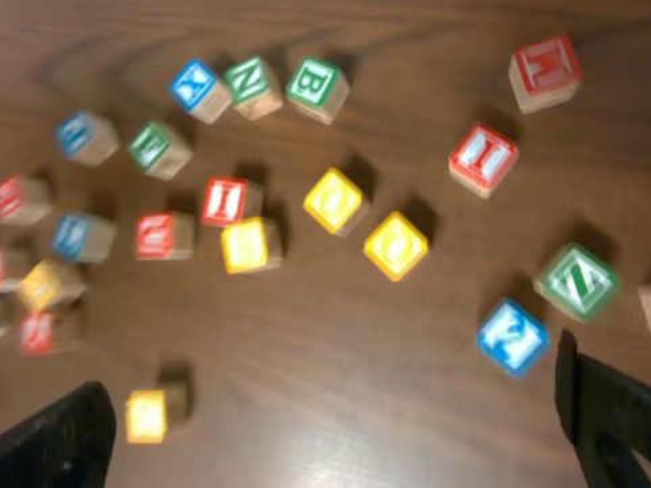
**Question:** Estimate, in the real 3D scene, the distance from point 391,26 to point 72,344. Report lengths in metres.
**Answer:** About 0.360 m.

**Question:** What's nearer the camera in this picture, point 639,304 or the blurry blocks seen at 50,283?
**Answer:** Point 639,304 is closer.

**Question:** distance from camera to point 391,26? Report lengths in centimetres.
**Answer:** Roughly 31.3 cm from the viewpoint.

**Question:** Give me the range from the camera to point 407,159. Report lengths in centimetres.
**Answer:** Somewhere near 30.3 cm.

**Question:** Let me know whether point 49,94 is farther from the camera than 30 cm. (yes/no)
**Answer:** yes

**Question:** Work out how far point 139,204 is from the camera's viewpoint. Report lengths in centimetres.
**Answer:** The depth is 36.6 cm.

